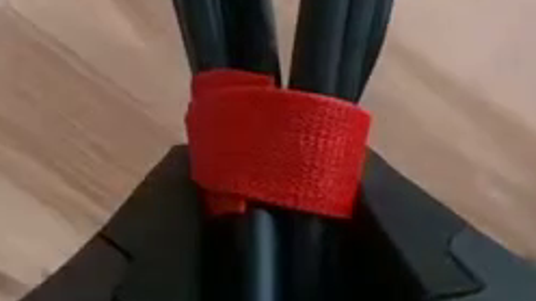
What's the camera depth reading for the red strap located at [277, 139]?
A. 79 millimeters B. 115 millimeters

A.

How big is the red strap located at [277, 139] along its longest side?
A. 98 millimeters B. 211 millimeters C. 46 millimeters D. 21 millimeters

D.

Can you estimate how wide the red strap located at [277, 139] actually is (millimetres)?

13 millimeters

